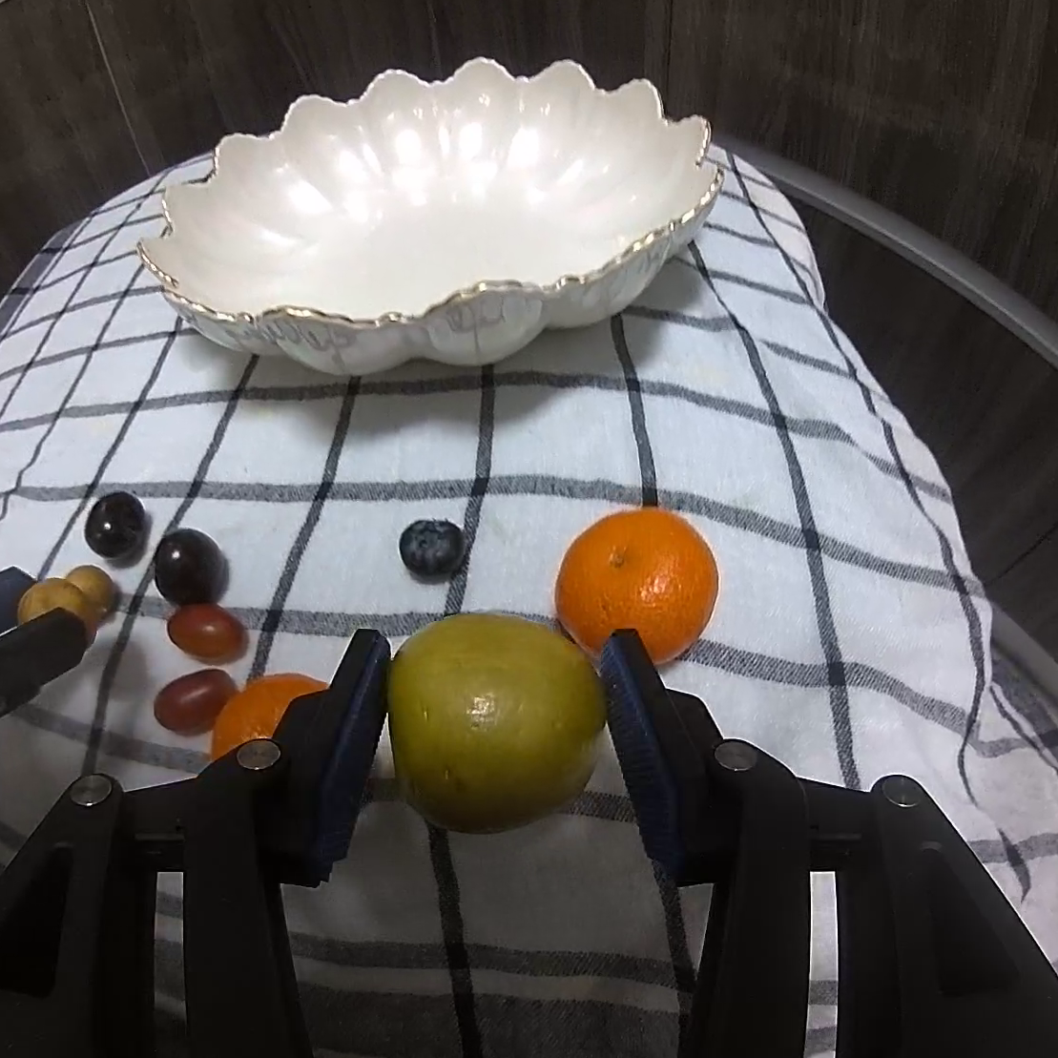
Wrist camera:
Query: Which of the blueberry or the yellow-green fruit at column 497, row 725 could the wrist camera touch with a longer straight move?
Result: the blueberry
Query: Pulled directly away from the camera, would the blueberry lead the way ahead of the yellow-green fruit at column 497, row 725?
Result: yes
